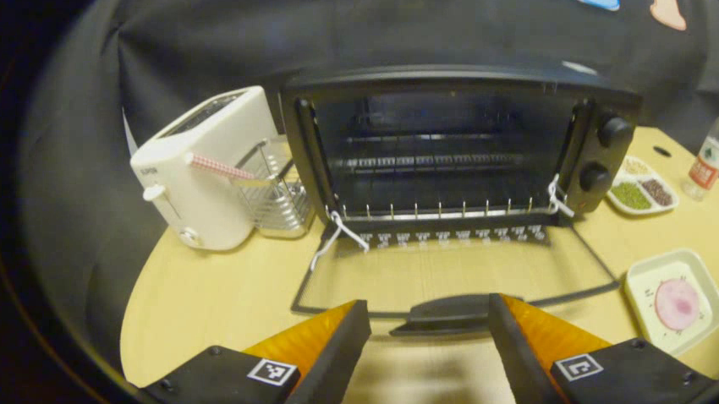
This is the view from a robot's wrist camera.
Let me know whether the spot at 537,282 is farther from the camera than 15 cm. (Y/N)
Y
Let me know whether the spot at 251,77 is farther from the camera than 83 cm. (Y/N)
N
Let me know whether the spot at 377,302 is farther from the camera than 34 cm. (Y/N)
N
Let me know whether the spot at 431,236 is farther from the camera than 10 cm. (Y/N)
Y
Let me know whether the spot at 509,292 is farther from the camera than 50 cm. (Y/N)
N
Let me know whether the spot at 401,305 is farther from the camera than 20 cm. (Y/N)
Y
